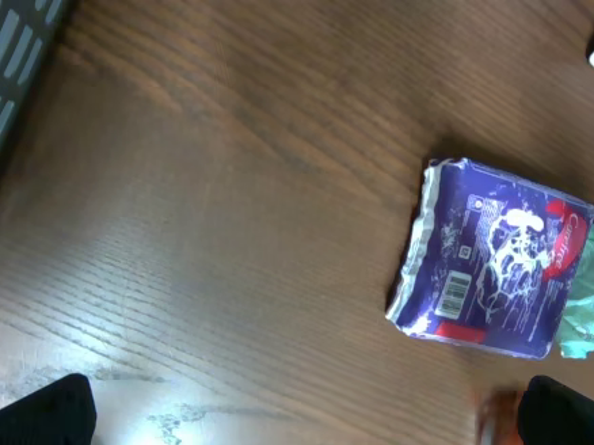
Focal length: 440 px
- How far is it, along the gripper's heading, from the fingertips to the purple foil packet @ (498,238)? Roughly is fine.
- 20 centimeters
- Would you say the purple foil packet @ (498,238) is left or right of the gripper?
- Right
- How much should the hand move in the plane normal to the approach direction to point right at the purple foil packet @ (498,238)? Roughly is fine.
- Right: 13 centimeters; down: 6 centimeters
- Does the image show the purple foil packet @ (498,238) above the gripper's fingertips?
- Yes
